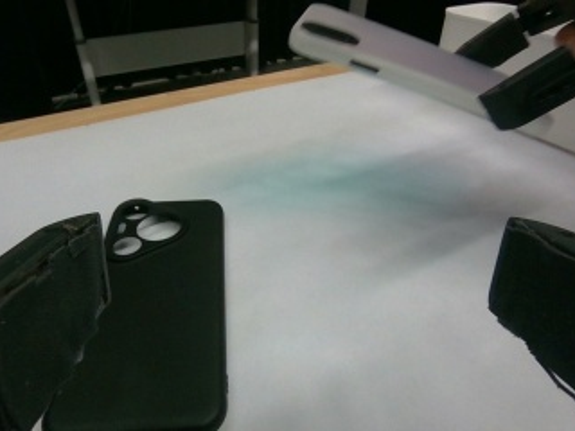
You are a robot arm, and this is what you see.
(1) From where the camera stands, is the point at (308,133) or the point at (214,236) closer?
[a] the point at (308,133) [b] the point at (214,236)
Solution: b
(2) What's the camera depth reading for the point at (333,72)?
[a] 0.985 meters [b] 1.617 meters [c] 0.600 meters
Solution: c
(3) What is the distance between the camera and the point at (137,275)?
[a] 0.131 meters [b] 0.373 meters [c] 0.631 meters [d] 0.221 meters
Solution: d
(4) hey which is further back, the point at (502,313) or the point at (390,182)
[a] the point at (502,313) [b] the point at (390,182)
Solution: b
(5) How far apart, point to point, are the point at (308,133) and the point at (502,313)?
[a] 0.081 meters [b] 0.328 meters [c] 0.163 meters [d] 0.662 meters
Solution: b
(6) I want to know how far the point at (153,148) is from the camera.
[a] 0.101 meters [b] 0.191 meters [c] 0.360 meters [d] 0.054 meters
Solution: c
